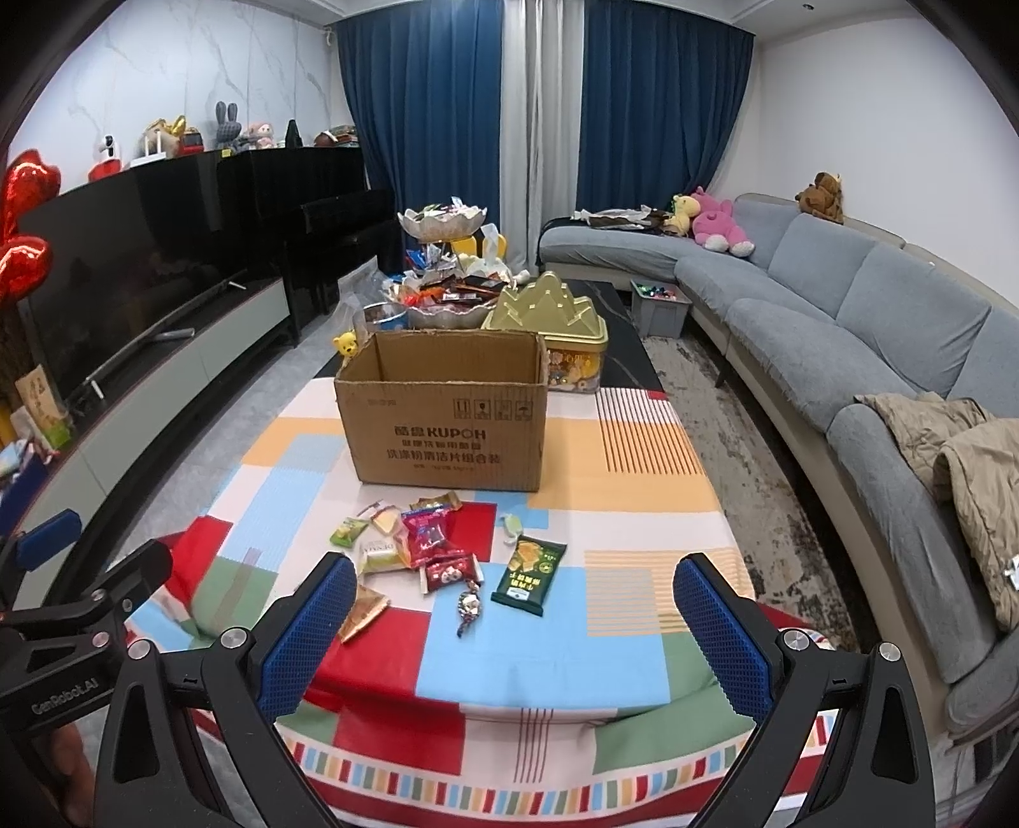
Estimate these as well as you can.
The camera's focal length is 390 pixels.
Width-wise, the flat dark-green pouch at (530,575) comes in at 5 cm.
